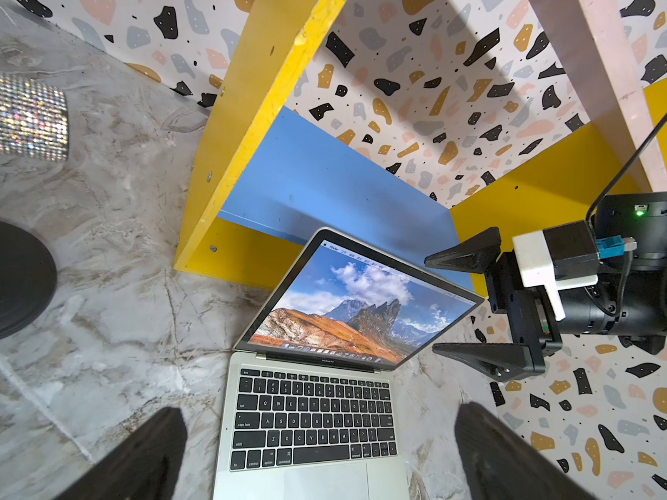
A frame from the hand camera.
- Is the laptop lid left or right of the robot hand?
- Right.
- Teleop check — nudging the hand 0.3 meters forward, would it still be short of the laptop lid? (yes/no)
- No.
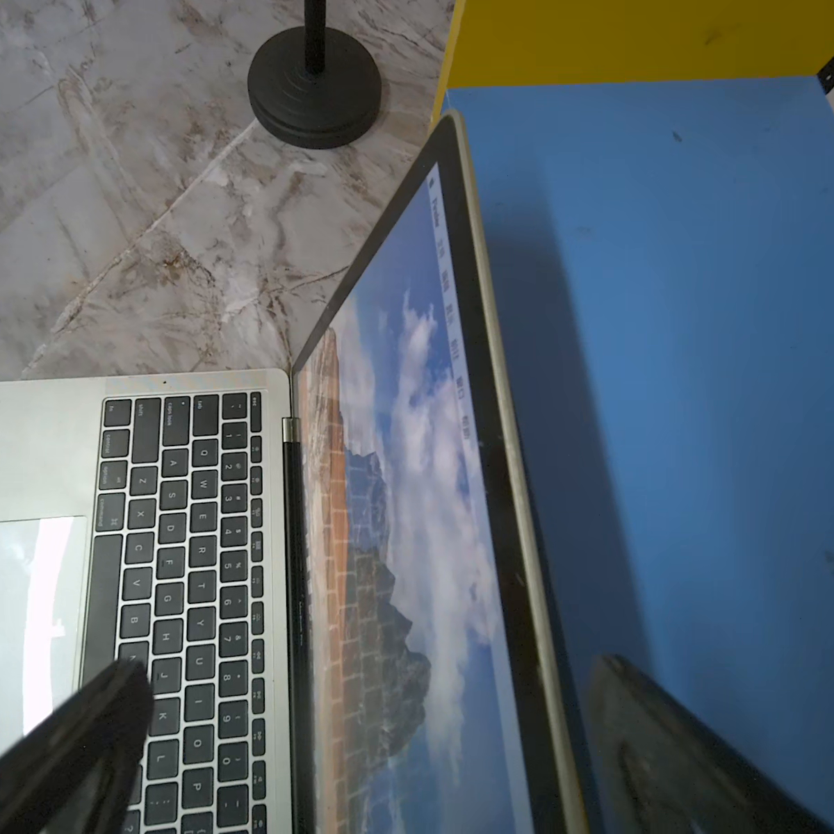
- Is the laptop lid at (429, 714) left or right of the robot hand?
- Right.
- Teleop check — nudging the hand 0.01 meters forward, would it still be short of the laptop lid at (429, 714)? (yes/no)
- Yes.
